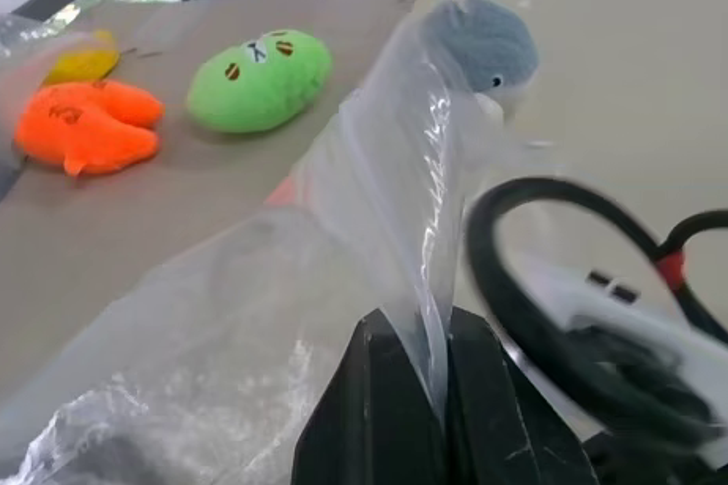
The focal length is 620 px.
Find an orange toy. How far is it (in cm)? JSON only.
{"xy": [82, 128], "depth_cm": 40.4}
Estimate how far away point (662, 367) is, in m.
0.102
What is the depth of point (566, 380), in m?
0.088
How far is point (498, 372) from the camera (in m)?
0.073
